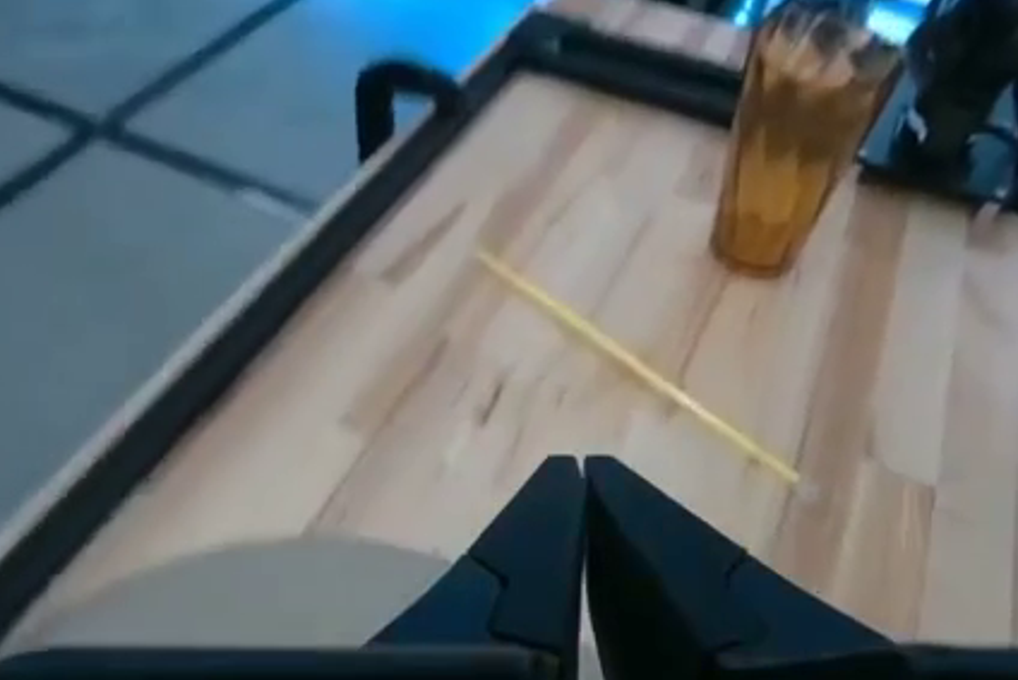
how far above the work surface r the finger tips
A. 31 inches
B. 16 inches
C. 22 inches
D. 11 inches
D
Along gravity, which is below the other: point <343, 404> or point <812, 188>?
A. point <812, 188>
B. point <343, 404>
B
